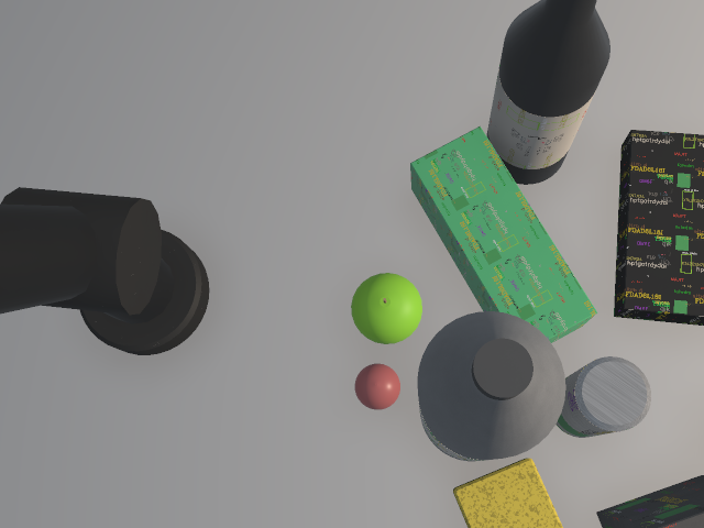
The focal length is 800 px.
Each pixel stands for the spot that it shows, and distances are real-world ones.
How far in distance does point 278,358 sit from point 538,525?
26.5 cm

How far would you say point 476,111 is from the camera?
0.772 meters

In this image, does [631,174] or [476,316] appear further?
[631,174]

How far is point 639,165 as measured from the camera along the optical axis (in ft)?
2.313

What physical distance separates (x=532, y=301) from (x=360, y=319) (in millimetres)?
145

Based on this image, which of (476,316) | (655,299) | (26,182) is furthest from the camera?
(26,182)

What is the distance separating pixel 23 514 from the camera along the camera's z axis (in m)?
0.717

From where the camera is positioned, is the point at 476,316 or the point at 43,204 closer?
the point at 476,316

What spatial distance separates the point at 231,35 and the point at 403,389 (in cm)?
39.7

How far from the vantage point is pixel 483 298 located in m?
0.689

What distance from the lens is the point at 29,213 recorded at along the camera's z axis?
0.491m

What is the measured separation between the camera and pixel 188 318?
28.09 inches

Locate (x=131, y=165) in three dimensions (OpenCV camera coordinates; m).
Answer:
(-0.218, -0.097, 0.791)

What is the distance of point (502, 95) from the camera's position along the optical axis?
624 mm

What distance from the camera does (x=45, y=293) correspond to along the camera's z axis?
1.647 feet

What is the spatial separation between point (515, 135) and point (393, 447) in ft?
0.941

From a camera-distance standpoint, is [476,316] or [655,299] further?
[655,299]

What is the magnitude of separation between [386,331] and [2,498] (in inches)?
14.94

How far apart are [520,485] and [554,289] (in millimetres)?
164

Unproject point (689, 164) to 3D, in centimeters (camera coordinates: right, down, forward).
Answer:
(29.5, -8.7, 70.1)

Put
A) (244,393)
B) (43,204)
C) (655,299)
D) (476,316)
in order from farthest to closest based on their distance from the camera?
(244,393), (655,299), (43,204), (476,316)

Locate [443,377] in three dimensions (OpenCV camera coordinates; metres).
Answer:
(0.052, 0.065, 0.455)

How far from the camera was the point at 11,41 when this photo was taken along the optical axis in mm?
838
